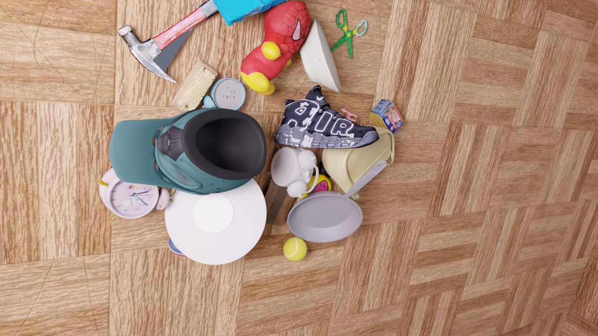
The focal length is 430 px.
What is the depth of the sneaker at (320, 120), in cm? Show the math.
Edges: (276, 131), (378, 137)
Physical size across the line of sight ≈ 24.3 cm
Size in pixels = √((378 - 276)² + (137 - 131)²) = 102 px
Distance = focal length × physical size / size in pixels = 430 × 24.3 / 102 = 102.4 cm
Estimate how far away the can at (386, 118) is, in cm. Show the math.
Edges: (375, 106), (399, 128)
Physical size across the line of sight ≈ 9.1 cm
Size in pixels = √((399 - 375)² + (128 - 106)²) = 33 px
Distance = focal length × physical size / size in pixels = 430 × 9.1 / 33 = 118.6 cm
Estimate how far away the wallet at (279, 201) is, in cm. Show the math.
Edges: (272, 179), (272, 224)
Physical size across the line of sight ≈ 11.8 cm
Size in pixels = 224 - 179 = 45 px
Distance = focal length × physical size / size in pixels = 430 × 11.8 / 45 = 112.8 cm
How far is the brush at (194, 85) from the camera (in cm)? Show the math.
Edges: (209, 65), (180, 110)
Physical size across the line of sight ≈ 11.4 cm
Size in pixels = √((209 - 180)² + (110 - 65)²) = 54 px
Distance = focal length × physical size / size in pixels = 430 × 11.4 / 54 = 90.8 cm
